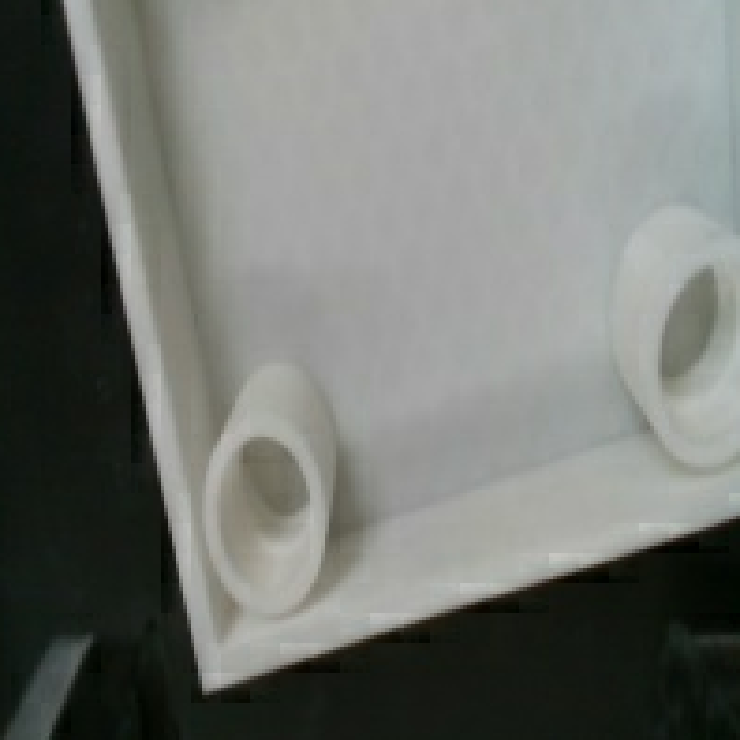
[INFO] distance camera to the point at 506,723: 0.196 m
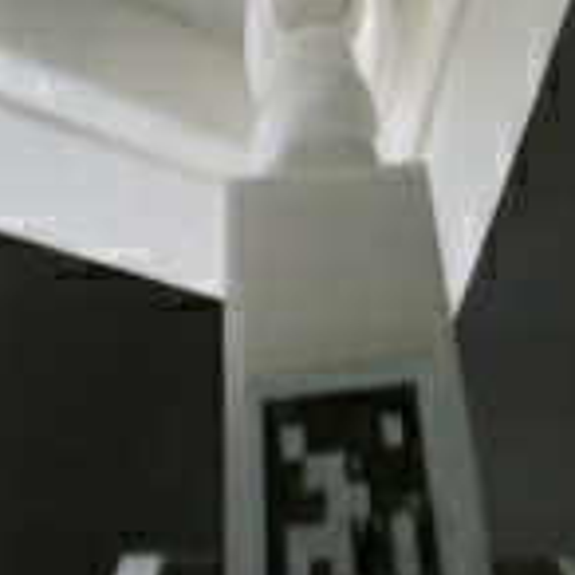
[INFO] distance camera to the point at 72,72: 0.134 m
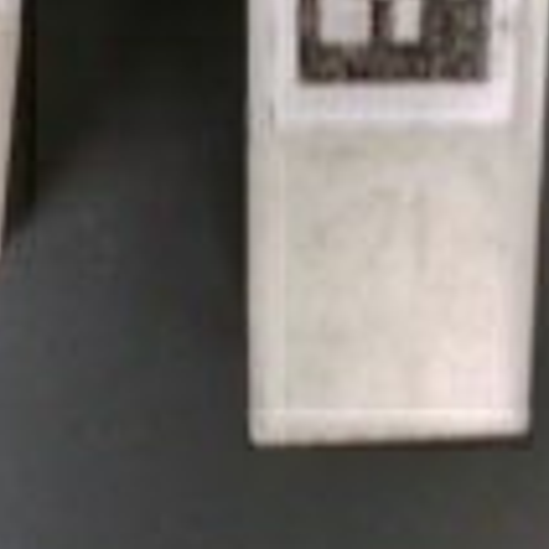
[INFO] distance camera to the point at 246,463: 0.119 m
